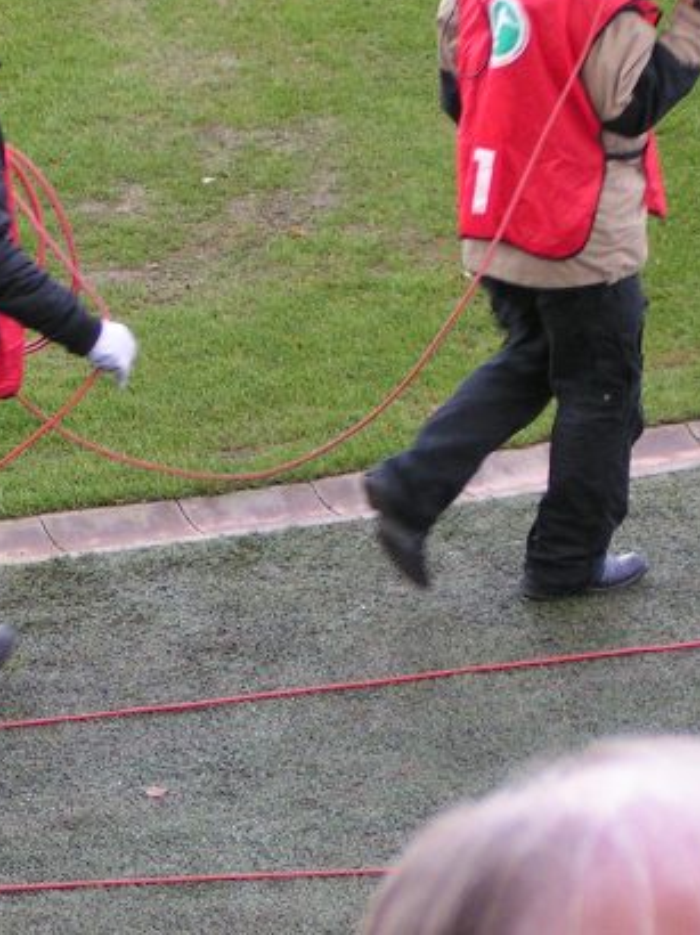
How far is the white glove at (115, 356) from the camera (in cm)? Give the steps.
Opposite edges: (126, 325), (106, 374)
Real size ≈ 10.6 cm
Size in pixels = √((126 - 106)² + (374 - 325)²) = 53 px
Focal length ≈ 5980 px
Depth = focal length × real size / size in pixels = 5980 × 10.6 / 53 = 1196.0 cm
